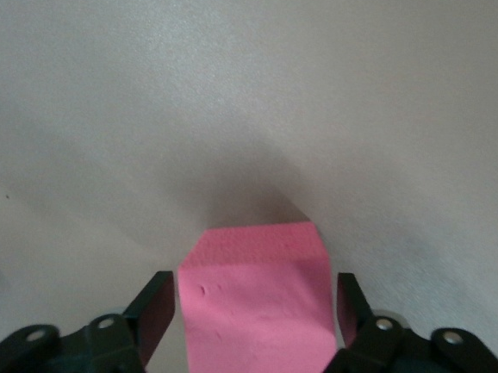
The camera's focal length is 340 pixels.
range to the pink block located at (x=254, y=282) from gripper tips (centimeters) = 3.8
